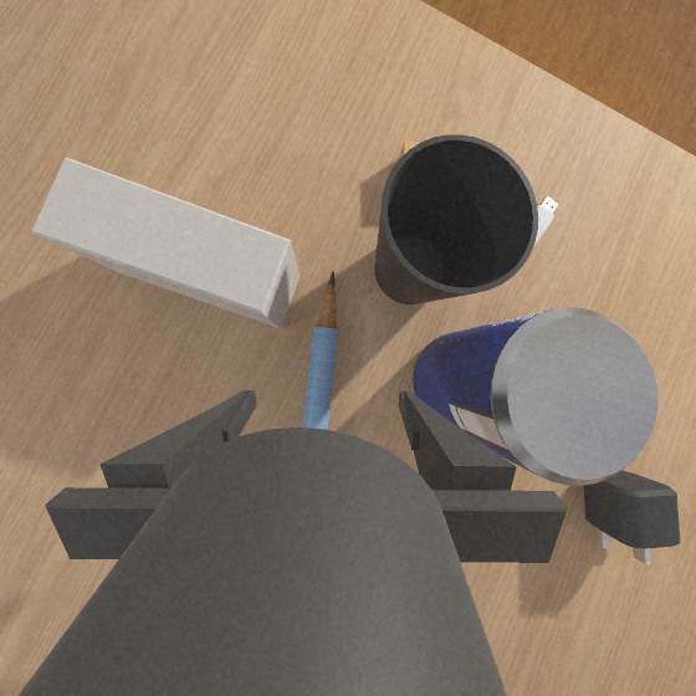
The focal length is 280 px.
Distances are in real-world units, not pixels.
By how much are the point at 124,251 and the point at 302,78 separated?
20.0cm

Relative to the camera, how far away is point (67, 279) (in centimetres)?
20.3

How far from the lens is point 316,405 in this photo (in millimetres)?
196

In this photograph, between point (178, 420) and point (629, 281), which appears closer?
point (178, 420)

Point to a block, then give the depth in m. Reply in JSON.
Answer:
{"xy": [169, 242], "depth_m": 0.146}

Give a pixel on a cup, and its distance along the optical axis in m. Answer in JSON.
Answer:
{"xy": [453, 220], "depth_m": 0.194}

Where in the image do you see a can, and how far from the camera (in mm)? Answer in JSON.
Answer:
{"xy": [546, 392], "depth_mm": 114}

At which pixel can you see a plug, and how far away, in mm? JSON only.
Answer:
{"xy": [633, 513], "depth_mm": 191}

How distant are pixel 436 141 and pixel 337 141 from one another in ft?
0.382

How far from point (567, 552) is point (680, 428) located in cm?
14.3

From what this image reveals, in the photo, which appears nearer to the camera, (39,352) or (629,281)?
(39,352)

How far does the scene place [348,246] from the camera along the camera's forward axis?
0.222 meters

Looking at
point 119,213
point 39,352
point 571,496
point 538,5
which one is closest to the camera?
point 119,213

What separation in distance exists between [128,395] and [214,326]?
77 millimetres

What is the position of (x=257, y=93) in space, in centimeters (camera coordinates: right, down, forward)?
(-7.0, -19.8, 22.2)

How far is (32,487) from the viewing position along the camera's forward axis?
0.637 ft

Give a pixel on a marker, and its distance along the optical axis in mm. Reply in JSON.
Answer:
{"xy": [322, 363], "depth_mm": 198}

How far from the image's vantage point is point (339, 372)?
217 mm

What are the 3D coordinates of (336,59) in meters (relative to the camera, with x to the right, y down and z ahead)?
(-0.010, -0.233, 0.229)

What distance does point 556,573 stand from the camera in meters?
0.223

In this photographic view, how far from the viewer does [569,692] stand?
22.0cm

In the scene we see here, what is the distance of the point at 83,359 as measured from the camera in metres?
0.201
